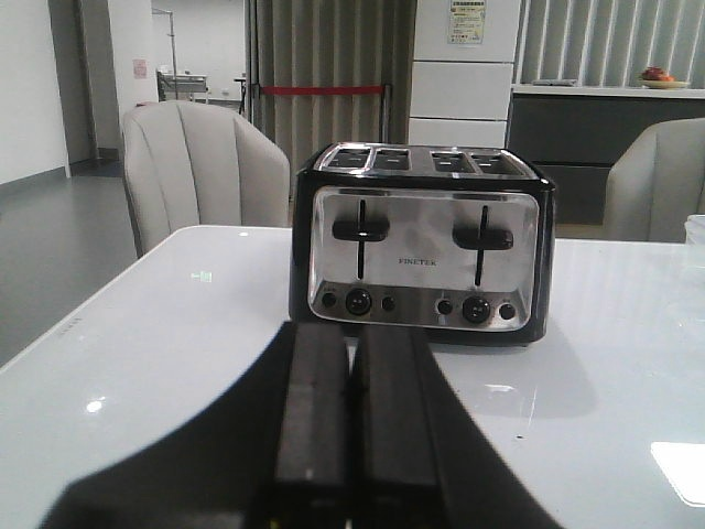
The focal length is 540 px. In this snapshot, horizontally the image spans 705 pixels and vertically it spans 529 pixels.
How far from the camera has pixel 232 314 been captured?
23.72 inches

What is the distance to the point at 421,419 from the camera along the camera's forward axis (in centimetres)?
8.4

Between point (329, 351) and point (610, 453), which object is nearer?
point (329, 351)

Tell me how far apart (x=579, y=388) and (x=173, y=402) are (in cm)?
34.9

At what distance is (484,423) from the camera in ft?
1.402

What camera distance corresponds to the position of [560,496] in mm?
355

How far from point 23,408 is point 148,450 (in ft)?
1.455

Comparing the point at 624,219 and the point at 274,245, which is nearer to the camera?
the point at 274,245

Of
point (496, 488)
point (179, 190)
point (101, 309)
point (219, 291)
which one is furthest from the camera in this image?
point (179, 190)

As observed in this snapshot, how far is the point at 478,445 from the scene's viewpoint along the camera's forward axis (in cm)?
8.0

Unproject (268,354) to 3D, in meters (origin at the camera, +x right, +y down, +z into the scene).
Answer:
(-0.016, 0.022, 0.103)

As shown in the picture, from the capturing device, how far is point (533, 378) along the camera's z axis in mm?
492

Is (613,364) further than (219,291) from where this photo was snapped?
No

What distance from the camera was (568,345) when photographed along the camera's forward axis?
1.820 feet

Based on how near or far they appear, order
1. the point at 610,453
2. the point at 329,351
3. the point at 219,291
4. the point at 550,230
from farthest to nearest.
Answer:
1. the point at 219,291
2. the point at 550,230
3. the point at 610,453
4. the point at 329,351

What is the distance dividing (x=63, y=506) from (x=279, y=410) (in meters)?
0.032

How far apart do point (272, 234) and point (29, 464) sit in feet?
1.784

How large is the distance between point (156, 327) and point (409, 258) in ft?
0.902

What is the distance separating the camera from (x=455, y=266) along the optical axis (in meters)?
0.517

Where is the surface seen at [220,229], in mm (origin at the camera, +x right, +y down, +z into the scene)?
(-221, -17, 901)

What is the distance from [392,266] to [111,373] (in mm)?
272

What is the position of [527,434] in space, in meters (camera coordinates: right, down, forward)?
(0.132, 0.148, 0.415)

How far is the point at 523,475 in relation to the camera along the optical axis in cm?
37.3
